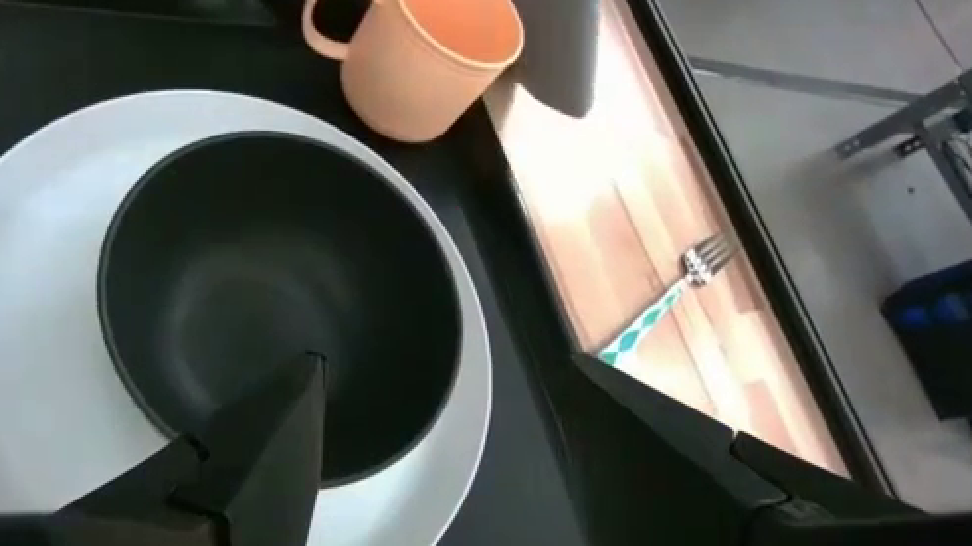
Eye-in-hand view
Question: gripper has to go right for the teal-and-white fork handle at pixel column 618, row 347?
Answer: yes

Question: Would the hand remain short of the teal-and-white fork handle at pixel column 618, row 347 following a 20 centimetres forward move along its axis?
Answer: yes

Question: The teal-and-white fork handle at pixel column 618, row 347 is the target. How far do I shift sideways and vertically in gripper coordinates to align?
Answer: right by 13.9 centimetres / down by 14.1 centimetres

